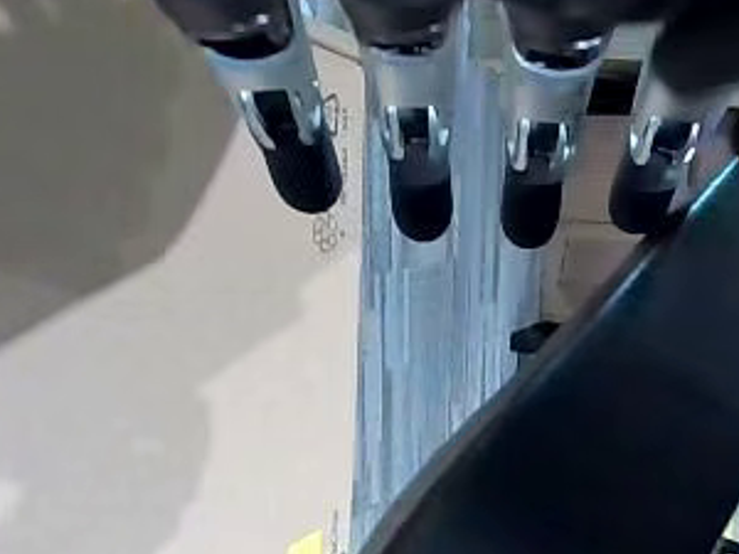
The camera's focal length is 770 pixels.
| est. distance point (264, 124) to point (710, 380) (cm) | 8 |
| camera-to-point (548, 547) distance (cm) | 10 |
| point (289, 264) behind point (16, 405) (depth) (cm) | 12 |
